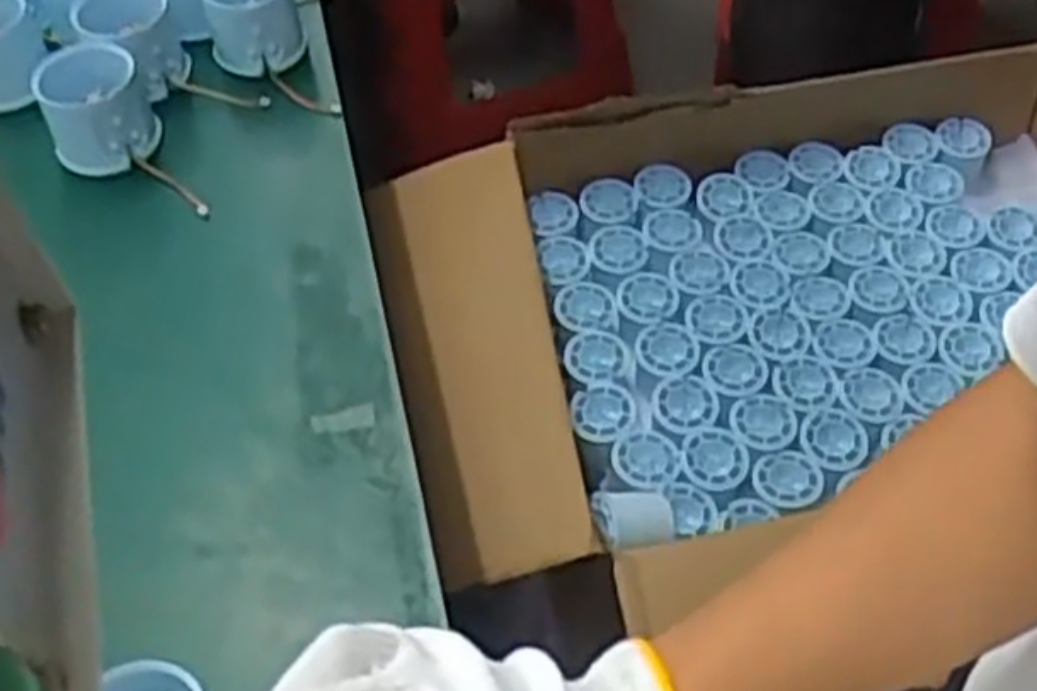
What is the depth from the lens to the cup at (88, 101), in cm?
65.7
